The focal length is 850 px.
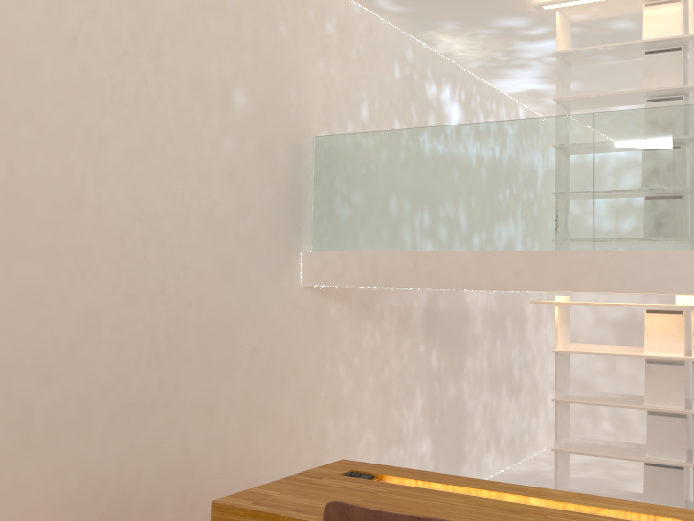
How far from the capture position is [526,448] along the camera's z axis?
372 inches

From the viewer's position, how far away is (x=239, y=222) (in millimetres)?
4913

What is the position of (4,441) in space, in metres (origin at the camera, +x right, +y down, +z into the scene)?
(-1.42, 0.75, 3.52)

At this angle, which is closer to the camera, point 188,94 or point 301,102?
point 188,94

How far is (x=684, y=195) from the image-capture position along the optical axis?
4447 millimetres

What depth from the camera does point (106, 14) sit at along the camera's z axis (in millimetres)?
3987

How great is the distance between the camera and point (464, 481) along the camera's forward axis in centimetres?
283

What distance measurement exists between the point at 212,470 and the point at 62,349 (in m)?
1.32

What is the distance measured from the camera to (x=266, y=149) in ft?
16.9

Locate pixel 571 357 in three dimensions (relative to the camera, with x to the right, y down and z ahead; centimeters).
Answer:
(260, 112, 994)

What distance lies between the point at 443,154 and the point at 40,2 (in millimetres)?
2480

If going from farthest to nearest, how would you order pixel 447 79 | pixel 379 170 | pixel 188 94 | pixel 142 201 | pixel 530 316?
1. pixel 530 316
2. pixel 447 79
3. pixel 379 170
4. pixel 188 94
5. pixel 142 201

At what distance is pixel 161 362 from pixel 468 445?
14.2 ft

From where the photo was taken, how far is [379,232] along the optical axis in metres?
5.33

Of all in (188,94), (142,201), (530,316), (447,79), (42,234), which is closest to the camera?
(42,234)

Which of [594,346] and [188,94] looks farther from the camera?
[594,346]

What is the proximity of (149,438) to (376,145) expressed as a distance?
228 centimetres

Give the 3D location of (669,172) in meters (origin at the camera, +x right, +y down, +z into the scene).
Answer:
(1.69, -0.46, 4.48)

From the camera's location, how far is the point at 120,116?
4.07 m

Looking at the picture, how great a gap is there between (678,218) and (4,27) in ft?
11.1

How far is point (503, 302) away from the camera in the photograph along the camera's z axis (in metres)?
8.83

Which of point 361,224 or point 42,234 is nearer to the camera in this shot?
point 42,234

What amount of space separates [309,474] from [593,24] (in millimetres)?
4891
